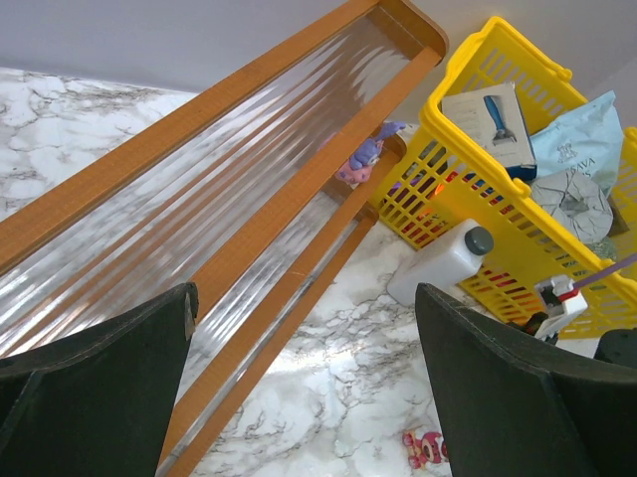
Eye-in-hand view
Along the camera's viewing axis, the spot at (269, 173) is 11.0 in out.
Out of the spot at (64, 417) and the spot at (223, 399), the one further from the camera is the spot at (223, 399).
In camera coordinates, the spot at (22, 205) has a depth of 18.2 in.
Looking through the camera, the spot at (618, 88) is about 30.5 in away.
